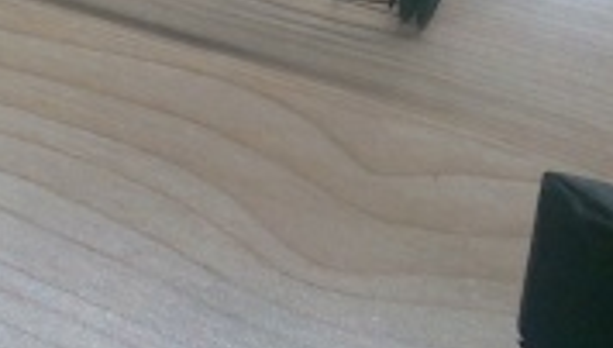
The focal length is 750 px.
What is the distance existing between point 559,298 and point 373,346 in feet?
0.159

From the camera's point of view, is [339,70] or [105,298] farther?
[339,70]

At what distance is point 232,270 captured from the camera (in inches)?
5.73

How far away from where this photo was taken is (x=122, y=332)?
136 mm

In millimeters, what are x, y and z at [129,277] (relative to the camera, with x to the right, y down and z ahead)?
(-35, 20, 143)

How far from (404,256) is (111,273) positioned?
5.7cm

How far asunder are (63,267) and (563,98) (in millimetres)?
113

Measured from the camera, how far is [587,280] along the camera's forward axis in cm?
9.2

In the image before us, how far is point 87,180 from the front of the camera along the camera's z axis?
0.510 ft

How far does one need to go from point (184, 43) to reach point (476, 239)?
8.1cm

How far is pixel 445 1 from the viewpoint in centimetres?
19.2

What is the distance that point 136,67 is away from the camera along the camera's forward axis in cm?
17.5

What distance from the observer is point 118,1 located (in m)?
0.188

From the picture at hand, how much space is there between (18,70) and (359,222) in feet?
0.292

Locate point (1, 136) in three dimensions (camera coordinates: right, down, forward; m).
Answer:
(-0.069, -0.009, 0.161)

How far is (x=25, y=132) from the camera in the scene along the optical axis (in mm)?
162

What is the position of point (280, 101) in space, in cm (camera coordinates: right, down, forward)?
(-0.7, -1.6, 17.1)

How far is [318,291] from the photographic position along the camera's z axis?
144mm

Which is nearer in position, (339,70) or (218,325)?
(218,325)

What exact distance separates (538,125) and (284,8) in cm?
6.5

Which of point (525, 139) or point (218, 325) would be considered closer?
point (218, 325)
